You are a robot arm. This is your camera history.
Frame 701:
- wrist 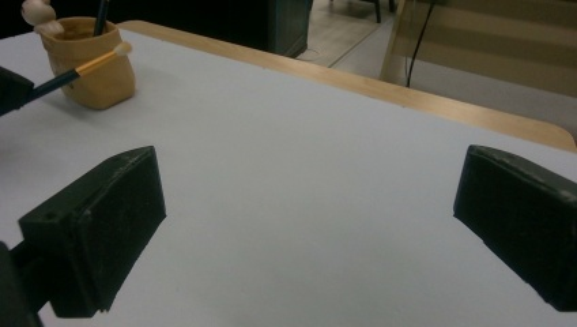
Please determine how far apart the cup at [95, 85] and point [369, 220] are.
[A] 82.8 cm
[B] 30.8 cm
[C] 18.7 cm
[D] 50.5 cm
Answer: [B]
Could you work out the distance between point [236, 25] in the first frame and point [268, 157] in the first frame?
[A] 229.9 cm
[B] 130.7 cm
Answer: [B]
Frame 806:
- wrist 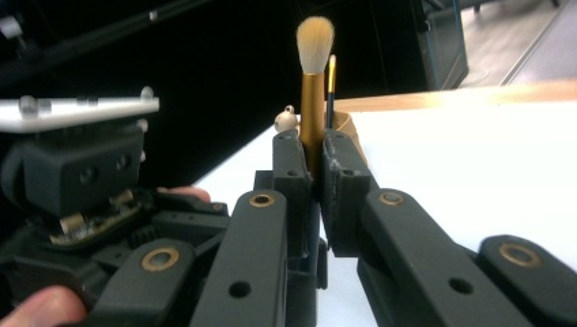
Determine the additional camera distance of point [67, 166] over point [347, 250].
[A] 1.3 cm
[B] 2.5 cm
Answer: [B]
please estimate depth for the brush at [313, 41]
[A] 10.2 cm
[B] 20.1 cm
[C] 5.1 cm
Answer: [A]
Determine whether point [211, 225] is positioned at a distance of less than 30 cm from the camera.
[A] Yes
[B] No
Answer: [A]
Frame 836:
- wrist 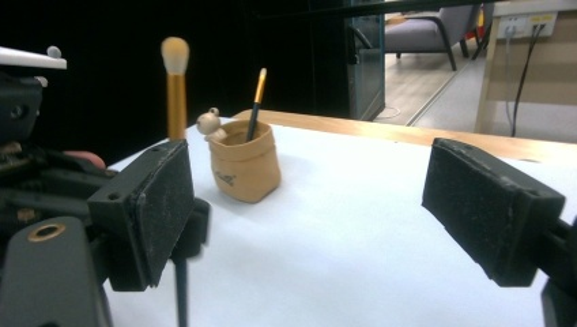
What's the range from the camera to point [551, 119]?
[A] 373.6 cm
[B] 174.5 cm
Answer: [B]
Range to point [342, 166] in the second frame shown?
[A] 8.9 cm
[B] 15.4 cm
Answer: [A]
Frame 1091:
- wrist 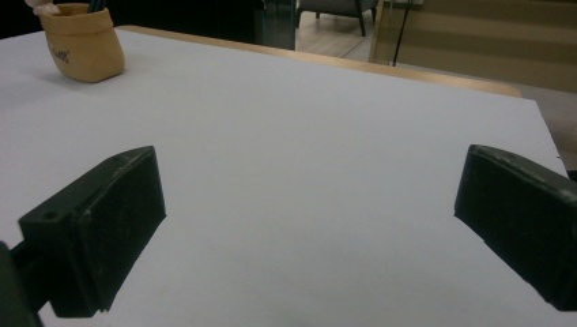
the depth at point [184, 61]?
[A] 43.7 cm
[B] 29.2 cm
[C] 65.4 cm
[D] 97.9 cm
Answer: [A]
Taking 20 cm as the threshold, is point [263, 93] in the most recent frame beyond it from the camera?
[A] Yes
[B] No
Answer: [A]
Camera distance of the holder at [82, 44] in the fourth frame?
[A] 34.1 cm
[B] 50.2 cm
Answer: [A]
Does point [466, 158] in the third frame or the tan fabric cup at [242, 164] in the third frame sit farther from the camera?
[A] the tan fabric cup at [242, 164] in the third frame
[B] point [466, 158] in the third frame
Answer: [A]
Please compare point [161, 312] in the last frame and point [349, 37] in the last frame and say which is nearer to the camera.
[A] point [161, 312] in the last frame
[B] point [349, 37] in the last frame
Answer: [A]
